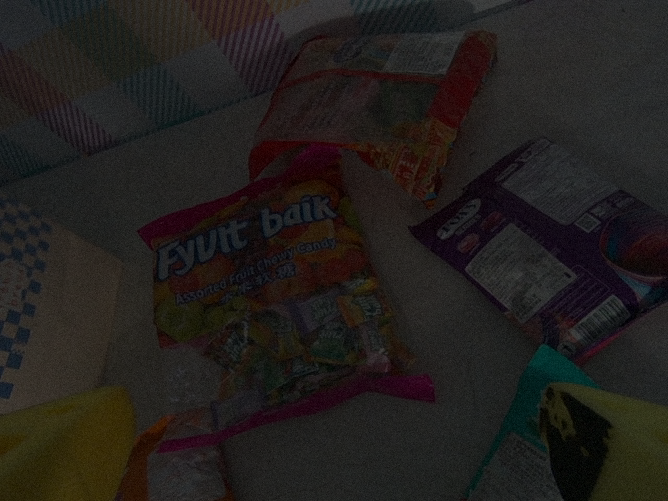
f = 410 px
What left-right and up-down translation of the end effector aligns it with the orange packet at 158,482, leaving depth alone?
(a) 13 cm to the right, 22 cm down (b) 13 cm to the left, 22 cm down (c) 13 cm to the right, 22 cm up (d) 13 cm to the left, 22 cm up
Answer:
(b)
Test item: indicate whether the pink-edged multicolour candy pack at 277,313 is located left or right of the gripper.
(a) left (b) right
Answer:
(a)
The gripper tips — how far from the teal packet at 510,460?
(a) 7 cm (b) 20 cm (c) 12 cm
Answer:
(b)
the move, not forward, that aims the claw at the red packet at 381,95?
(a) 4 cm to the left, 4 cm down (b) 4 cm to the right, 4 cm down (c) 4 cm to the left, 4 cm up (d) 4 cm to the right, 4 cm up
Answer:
(d)
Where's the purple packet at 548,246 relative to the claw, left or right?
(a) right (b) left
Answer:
(a)
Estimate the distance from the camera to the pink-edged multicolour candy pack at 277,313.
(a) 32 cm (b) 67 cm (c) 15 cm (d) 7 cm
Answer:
(a)
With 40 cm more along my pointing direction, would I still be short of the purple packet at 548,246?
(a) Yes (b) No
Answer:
(b)
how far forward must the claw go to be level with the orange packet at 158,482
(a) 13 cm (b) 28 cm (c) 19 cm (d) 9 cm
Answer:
(a)
